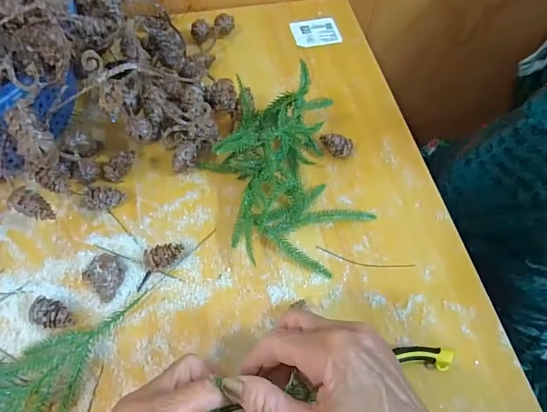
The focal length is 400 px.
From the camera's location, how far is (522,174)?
47.7 cm

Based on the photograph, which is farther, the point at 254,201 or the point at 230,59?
the point at 230,59

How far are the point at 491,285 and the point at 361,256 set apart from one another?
11.76 inches

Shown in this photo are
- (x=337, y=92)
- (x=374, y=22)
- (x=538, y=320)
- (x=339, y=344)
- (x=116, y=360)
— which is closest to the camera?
(x=339, y=344)

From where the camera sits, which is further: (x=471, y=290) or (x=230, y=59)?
(x=230, y=59)

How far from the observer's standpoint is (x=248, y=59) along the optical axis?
509 mm

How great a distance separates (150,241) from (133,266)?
28mm

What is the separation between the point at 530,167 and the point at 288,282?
325 millimetres

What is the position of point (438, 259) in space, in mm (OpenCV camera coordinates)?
(153, 50, 369)

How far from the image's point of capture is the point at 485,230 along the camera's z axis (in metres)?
0.533

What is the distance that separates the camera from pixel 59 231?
370 mm

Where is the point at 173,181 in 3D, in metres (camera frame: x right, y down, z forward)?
(-0.103, -0.024, 0.405)

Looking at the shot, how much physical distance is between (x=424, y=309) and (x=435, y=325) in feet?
0.051

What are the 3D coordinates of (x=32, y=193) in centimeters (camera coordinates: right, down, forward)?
(-19.5, -1.0, 31.8)

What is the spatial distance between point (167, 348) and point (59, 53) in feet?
0.807

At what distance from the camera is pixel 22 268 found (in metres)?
0.349

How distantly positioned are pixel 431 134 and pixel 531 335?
410 mm

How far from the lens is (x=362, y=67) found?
493mm

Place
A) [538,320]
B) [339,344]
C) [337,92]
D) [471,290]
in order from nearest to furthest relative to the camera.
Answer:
[339,344]
[471,290]
[337,92]
[538,320]

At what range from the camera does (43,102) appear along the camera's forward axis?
30.9cm

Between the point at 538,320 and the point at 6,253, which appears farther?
the point at 538,320

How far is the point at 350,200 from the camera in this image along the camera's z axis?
397 mm

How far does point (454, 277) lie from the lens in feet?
1.180
